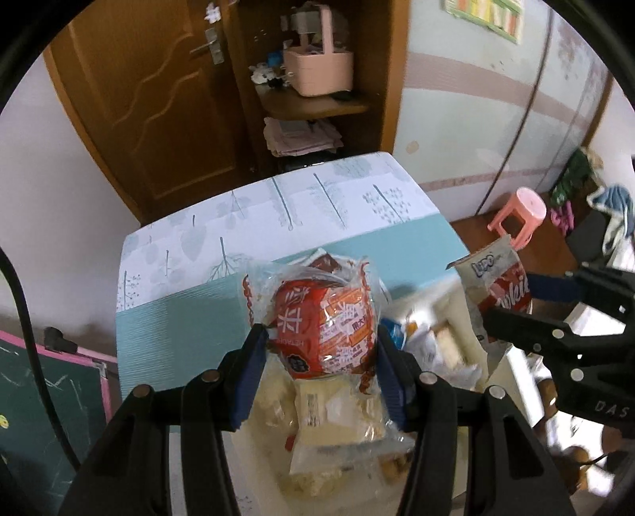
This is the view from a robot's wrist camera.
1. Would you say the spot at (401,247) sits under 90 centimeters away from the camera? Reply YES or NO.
YES
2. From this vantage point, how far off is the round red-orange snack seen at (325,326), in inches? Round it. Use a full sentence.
The camera sees the round red-orange snack seen at (325,326) at a depth of 4 inches.
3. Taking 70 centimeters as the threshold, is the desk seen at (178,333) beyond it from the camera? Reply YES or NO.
NO
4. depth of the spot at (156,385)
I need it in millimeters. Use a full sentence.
Relative to the camera, the spot at (156,385) sits at a depth of 296 millimeters.
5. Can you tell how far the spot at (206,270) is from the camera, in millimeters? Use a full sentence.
The depth of the spot at (206,270) is 392 millimeters.
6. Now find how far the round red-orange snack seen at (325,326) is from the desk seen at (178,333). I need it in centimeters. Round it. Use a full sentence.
The distance separating the desk seen at (178,333) and the round red-orange snack seen at (325,326) is roughly 34 centimeters.
